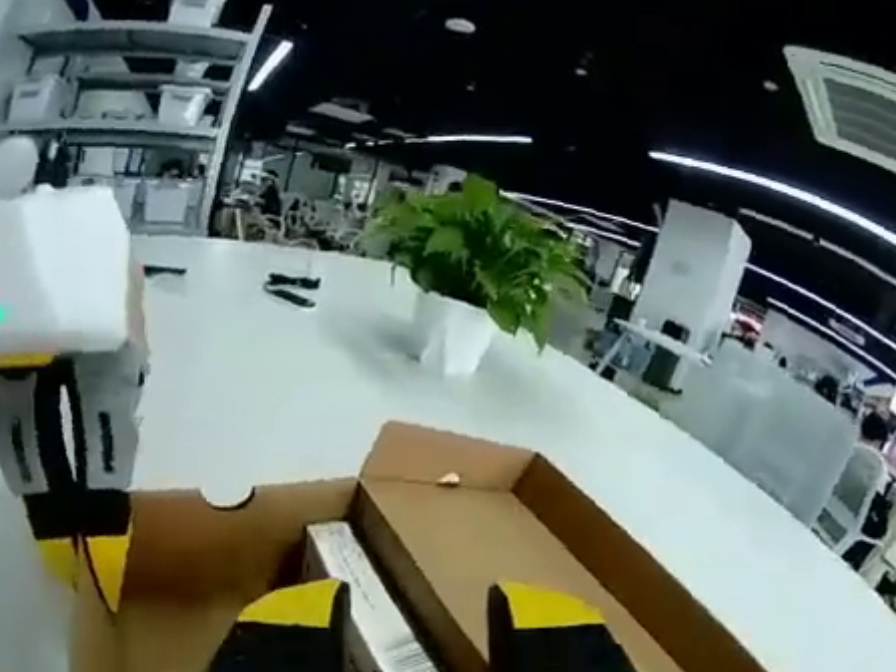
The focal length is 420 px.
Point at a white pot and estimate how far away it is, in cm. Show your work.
Pixel: (454, 331)
Endpoints: (414, 325), (486, 349)
Apparent span = √((486 − 414)² + (349 − 325)²) = 76 px
Actual span ≈ 13.1 cm
Distance = focal length × actual span ÷ apparent span = 420 × 13.1 ÷ 76 = 72.4 cm
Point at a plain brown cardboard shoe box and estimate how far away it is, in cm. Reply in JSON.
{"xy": [516, 522], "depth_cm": 28.7}
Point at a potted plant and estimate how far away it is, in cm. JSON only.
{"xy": [488, 265], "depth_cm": 61.2}
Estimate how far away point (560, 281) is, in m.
0.621
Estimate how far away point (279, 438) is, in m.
0.411
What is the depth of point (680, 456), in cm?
68.4
